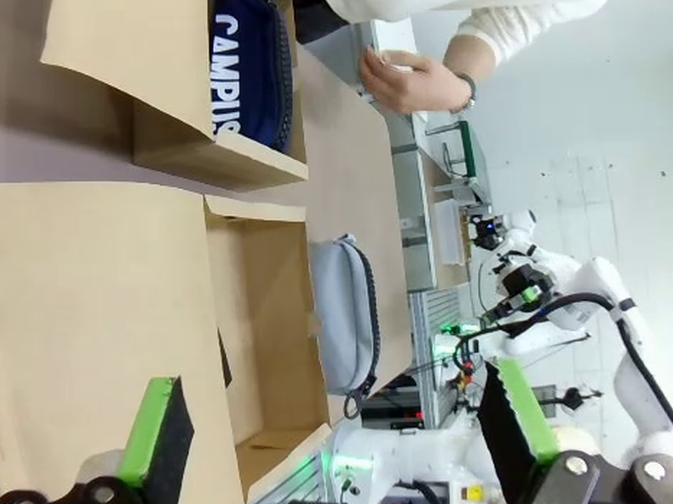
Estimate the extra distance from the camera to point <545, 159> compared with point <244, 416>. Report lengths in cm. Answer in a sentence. Point <545, 159> is farther from the camera than point <244, 416> by 285.6 centimetres.
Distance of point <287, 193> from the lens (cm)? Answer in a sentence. The depth of point <287, 193> is 69.4 centimetres.
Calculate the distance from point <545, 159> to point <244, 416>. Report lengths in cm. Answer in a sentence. The 3D distance between point <545, 159> and point <244, 416> comes to 335.2 centimetres.
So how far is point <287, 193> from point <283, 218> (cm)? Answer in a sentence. A straight line from point <287, 193> to point <283, 218> would be 21.2 centimetres long.
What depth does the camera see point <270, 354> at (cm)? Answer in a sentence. Point <270, 354> lies at roughly 57.4 centimetres from the camera.
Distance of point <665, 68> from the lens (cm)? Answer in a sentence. The z-distance from the camera to point <665, 68> is 309.9 centimetres.
